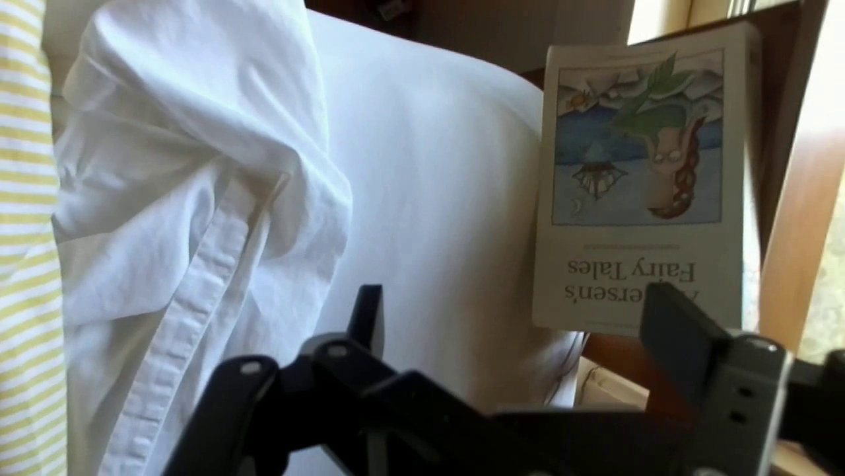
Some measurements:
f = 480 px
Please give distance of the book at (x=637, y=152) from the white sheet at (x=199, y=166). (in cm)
26.9
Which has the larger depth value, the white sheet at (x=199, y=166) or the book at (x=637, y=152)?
book
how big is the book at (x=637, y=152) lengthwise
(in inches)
7.8
